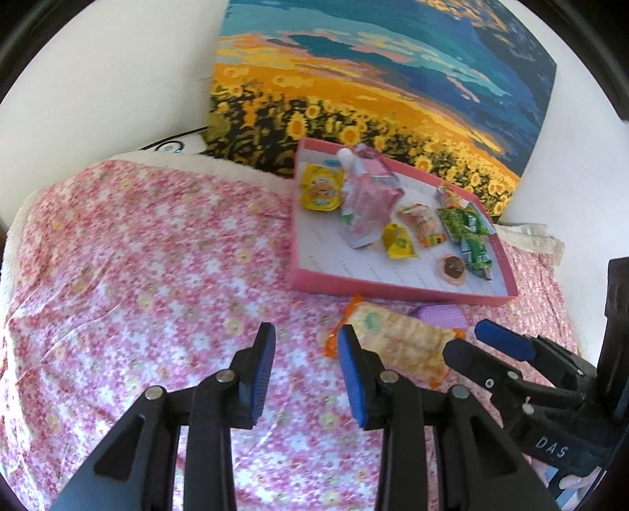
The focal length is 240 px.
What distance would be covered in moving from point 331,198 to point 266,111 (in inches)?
5.04

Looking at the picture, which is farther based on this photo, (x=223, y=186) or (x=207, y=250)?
(x=223, y=186)

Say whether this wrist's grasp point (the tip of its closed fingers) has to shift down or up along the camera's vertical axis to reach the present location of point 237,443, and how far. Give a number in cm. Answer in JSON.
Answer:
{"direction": "down", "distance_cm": 7.6}

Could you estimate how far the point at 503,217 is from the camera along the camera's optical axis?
0.369m

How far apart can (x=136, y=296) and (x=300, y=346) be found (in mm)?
127

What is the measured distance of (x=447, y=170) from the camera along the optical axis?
27.6 cm

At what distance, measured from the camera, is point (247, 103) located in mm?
213

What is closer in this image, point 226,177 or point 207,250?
point 207,250

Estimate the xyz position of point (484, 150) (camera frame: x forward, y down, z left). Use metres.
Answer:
(0.249, -0.172, -0.264)

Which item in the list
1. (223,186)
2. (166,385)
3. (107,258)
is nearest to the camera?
(166,385)

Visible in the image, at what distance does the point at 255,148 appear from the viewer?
0.825 ft

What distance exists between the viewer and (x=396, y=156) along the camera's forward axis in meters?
0.266

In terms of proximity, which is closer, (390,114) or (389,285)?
(389,285)

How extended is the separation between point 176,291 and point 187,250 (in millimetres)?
36

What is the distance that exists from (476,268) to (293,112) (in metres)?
0.269

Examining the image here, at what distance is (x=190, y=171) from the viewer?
0.197m

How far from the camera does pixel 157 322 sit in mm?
143

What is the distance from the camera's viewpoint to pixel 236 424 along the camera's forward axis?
64 mm

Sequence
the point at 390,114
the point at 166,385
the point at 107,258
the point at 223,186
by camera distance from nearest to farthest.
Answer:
the point at 166,385, the point at 107,258, the point at 223,186, the point at 390,114

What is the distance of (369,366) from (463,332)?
0.417ft

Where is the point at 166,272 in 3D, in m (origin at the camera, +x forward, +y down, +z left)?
(0.162, 0.004, 0.105)

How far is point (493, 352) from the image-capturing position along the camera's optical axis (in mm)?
197

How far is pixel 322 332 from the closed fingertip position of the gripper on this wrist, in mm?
44

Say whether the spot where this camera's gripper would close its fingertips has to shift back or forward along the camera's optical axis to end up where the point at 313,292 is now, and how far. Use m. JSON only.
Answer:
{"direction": "forward", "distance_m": 0.053}

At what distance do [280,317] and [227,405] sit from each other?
0.344 feet

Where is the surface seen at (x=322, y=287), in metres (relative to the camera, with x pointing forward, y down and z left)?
(0.172, 0.014, -0.013)

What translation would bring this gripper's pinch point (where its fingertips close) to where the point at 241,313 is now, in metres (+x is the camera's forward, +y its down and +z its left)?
(0.034, -0.003, 0.044)
